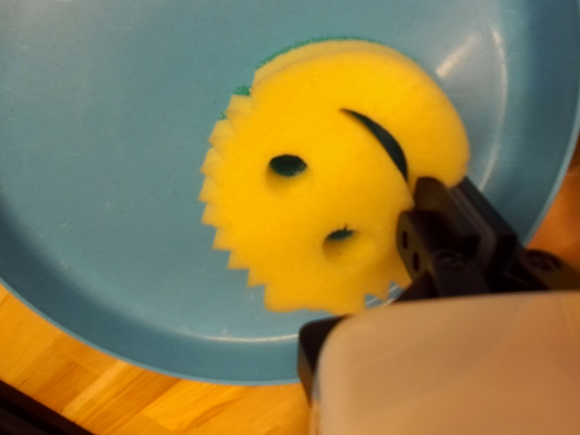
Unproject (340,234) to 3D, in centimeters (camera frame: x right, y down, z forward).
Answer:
(2.0, 0.7, 17.5)

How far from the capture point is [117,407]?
0.264m

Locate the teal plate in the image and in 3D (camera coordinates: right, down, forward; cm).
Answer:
(66, 182), at (-10.1, -1.6, 18.9)

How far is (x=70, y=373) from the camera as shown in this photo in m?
0.250

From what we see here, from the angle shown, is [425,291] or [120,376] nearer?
[425,291]

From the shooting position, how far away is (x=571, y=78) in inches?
5.98

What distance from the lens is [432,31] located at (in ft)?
0.529

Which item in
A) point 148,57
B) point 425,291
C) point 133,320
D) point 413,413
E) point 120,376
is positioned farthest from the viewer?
point 120,376

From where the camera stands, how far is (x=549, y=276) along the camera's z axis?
10.9 cm

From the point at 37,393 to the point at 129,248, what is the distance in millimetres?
134

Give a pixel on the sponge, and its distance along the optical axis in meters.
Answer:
(322, 182), 0.153 meters

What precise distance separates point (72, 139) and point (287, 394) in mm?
185

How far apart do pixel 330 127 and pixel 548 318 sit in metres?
0.088

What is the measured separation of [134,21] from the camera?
0.159 metres

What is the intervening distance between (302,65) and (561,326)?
99mm

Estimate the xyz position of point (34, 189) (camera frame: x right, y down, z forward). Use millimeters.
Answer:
(-117, -13, 190)

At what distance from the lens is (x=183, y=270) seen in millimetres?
212

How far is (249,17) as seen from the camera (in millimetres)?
159

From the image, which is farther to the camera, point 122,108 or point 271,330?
point 271,330
